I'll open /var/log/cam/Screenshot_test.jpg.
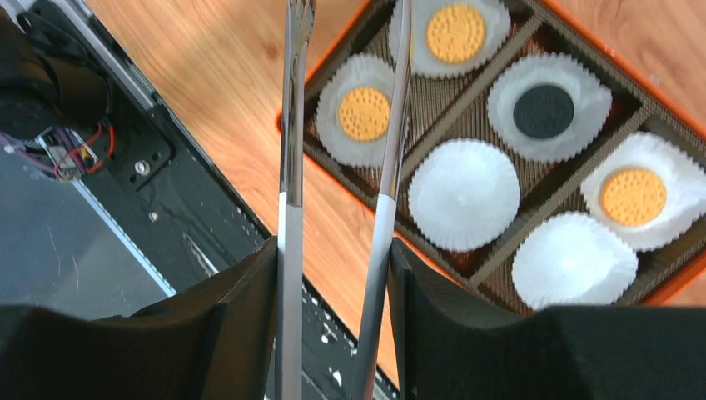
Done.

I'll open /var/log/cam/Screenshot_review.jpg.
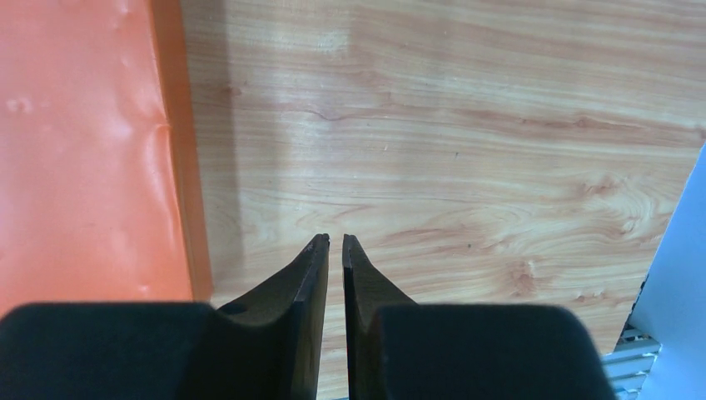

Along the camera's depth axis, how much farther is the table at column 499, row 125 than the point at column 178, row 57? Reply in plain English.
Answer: The table at column 499, row 125 is farther by 0.079 metres.
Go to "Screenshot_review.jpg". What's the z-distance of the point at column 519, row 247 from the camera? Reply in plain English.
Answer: About 0.313 metres.
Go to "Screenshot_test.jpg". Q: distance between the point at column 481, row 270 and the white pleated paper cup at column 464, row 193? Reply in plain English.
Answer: ~0.066 metres
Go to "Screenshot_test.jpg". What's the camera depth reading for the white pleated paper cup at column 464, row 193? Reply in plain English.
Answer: Estimated at 0.312 metres.
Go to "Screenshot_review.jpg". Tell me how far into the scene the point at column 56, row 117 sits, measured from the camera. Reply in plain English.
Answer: Depth: 0.133 metres.
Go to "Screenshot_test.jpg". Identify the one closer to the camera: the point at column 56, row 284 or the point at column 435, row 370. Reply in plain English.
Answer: the point at column 435, row 370
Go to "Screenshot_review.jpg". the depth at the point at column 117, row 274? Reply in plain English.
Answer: Depth: 0.159 metres.
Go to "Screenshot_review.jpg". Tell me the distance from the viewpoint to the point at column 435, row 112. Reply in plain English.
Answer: About 0.246 metres.
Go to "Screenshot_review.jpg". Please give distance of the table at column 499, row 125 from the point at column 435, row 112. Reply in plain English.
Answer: That's roughly 0.055 metres.
